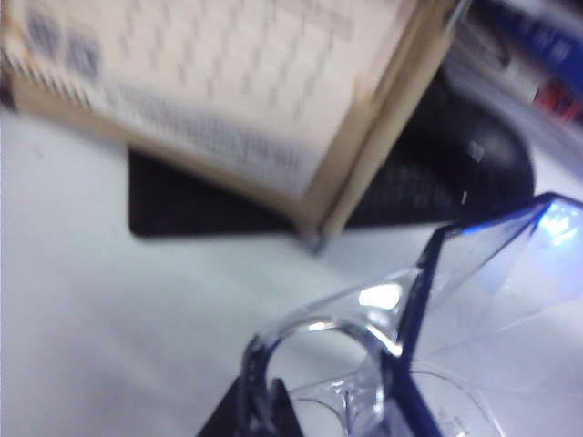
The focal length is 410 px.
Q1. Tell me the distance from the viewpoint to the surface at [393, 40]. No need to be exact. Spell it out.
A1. Sixteen centimetres

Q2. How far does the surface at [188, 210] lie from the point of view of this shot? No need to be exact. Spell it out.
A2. Twenty-one centimetres

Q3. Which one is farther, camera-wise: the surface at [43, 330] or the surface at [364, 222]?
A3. The surface at [364, 222]

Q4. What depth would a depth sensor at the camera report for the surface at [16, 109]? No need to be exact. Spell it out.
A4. Twenty-one centimetres

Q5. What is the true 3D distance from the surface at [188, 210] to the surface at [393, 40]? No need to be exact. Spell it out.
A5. Twelve centimetres

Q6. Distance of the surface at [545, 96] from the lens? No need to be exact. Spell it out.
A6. Thirty-four centimetres

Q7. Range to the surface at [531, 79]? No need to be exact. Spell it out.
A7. Thirty-four centimetres

